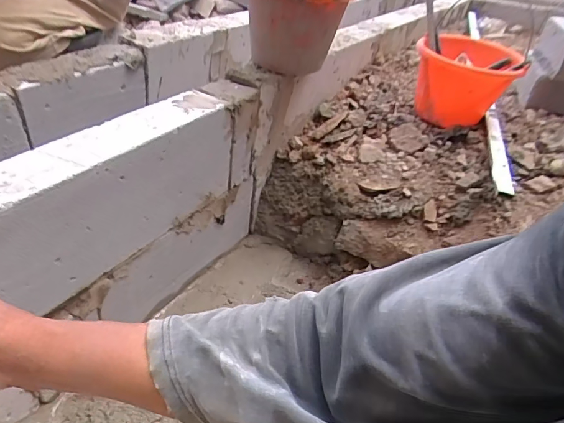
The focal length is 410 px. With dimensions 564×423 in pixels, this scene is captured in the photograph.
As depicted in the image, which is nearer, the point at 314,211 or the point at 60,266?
the point at 60,266

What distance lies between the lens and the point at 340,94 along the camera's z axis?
1.101 meters

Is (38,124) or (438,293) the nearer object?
(438,293)

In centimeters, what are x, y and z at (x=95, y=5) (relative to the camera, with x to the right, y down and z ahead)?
(-43.6, -47.6, 96.3)

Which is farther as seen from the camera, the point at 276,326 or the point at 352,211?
the point at 352,211

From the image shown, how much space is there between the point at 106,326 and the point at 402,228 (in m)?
0.731

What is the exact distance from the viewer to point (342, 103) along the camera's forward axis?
1.082 metres

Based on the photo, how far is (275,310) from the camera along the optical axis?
0.298 m

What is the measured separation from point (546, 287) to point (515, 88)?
1.115 meters

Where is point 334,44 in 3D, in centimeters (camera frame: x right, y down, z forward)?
(12.0, -39.3, 103.3)

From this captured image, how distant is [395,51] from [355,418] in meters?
1.220

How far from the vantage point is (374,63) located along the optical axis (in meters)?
1.213

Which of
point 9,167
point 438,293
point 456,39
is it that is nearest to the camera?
point 438,293

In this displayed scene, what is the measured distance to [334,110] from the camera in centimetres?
105.4

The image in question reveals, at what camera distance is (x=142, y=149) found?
61.3cm

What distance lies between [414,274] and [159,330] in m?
0.182

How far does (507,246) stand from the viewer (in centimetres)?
24.1

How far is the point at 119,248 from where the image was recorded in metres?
0.652

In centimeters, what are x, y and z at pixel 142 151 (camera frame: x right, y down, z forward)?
(-21.1, -9.0, 61.6)

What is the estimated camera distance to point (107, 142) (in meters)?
0.595

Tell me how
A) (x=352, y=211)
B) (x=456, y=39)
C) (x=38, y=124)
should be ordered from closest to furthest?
1. (x=38, y=124)
2. (x=352, y=211)
3. (x=456, y=39)

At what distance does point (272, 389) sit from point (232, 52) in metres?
1.021

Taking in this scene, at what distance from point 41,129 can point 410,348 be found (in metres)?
0.784
